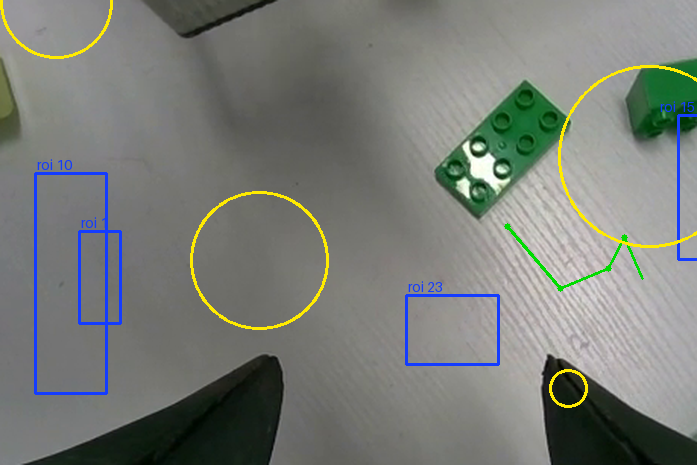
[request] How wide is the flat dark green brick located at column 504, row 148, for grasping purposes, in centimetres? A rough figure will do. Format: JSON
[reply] {"estimate_cm": 3}
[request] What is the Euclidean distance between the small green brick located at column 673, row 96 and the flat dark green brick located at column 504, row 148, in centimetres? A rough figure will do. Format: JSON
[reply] {"estimate_cm": 8}
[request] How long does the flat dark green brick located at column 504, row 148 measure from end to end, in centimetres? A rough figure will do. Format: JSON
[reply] {"estimate_cm": 7}
